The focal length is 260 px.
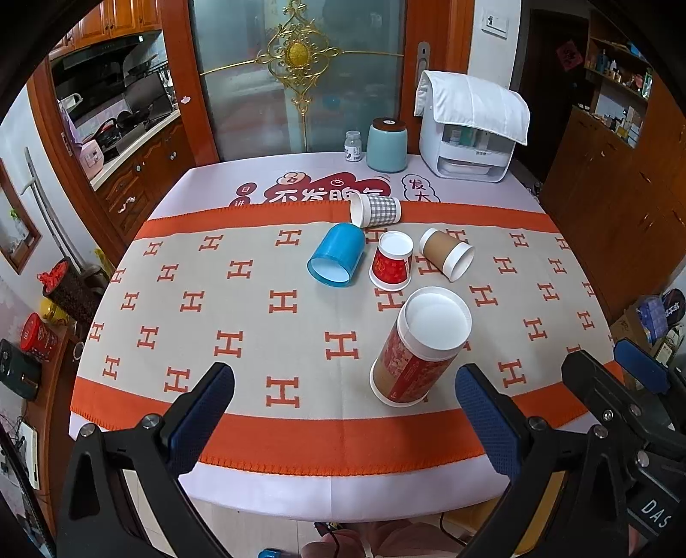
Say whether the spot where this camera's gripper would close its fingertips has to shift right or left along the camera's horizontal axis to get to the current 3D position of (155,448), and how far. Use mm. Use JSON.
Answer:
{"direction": "left", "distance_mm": 56}

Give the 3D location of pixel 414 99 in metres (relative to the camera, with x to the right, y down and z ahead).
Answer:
(0.221, -0.584, 0.629)

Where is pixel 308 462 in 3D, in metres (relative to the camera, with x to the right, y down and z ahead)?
(-0.043, 0.219, 0.286)

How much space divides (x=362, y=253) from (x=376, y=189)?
232 mm

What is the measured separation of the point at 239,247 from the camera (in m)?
0.510

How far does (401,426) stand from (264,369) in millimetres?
208

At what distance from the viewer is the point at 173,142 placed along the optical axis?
1.534m

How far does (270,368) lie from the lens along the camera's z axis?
364mm

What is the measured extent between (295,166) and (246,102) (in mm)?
291

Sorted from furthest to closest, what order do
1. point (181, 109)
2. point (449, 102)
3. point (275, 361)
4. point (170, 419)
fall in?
point (181, 109), point (449, 102), point (275, 361), point (170, 419)

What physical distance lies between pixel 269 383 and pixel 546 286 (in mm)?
570

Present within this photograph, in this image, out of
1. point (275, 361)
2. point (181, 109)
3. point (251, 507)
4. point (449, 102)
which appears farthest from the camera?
point (181, 109)

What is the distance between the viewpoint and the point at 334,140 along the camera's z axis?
78.6 centimetres

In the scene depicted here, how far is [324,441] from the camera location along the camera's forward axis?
304mm

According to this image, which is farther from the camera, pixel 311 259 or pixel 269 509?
pixel 311 259

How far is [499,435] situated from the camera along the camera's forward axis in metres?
0.070

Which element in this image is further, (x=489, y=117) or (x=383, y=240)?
(x=489, y=117)

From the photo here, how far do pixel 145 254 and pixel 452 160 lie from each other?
845 mm

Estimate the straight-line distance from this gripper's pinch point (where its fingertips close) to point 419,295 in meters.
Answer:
0.127

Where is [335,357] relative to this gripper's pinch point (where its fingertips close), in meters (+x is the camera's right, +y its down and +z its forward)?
(-0.009, 0.061, 0.244)

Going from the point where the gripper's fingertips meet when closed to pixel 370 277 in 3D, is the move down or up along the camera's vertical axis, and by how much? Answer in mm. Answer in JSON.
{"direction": "up", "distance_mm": 59}

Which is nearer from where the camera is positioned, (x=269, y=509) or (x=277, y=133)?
(x=269, y=509)

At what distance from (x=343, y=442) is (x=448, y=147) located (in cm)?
69.2

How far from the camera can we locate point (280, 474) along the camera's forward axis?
0.275 metres

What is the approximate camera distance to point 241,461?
0.281 metres

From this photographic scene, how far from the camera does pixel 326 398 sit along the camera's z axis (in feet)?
1.111

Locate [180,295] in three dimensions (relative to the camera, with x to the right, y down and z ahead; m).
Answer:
(-0.311, 0.007, 0.441)
